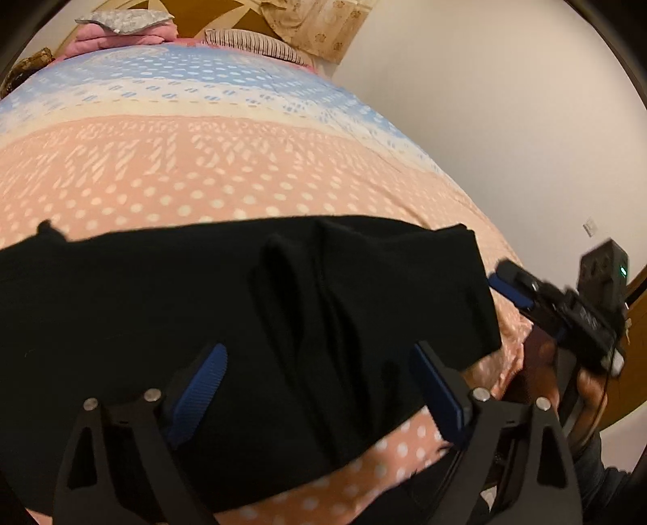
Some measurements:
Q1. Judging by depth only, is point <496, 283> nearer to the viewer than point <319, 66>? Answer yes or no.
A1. Yes

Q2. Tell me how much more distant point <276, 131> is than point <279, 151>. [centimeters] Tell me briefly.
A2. The range offset of point <276, 131> beyond point <279, 151> is 4.3 centimeters.

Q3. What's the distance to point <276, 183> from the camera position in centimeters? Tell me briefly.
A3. Point <276, 183> has a depth from the camera of 20.2 centimeters.

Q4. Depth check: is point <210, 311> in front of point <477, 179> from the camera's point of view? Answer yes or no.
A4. Yes

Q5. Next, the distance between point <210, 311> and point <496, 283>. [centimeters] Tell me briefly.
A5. Going straight from point <210, 311> to point <496, 283> covers 26.0 centimeters.

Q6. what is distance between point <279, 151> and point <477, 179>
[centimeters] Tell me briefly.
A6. Between point <279, 151> and point <477, 179>, the distance is 139.7 centimeters.

